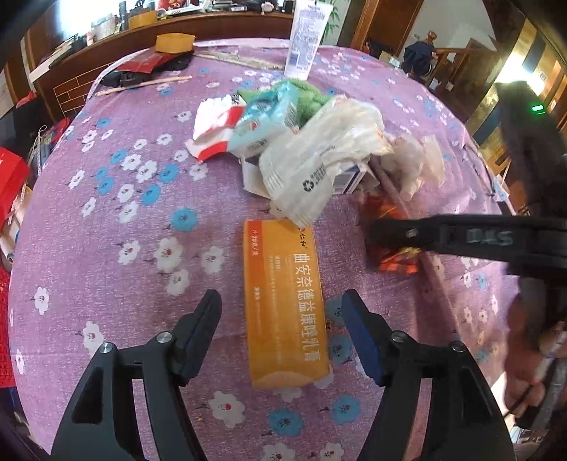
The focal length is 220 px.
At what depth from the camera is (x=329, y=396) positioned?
11.6 centimetres

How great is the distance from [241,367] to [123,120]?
1.050 ft

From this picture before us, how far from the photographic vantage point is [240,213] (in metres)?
0.169

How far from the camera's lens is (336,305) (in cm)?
14.7

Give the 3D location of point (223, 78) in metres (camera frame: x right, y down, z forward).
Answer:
(-0.097, -0.259, 0.280)

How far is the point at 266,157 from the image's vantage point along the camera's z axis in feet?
0.425

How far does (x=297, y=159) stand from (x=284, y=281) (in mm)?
75

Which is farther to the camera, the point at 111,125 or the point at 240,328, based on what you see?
the point at 111,125

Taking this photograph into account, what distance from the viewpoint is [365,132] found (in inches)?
5.67

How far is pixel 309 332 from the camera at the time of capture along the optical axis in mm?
125

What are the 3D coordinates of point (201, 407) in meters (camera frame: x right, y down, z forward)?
(-0.052, 0.110, 0.101)

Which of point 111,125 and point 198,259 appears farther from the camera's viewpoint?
point 111,125

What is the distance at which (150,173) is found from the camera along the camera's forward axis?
174 millimetres

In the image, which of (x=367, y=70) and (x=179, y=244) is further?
(x=367, y=70)

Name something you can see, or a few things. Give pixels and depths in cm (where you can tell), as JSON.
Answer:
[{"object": "purple tablecloth", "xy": [105, 220], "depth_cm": 14.5}, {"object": "crumpled white plastic bag", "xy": [319, 159], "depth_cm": 11.5}, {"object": "dark wooden shelf", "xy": [177, 27]}]

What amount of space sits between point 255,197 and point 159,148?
0.123 metres

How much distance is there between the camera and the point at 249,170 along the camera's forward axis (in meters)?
0.166

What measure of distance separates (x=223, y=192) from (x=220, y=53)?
15.81 inches
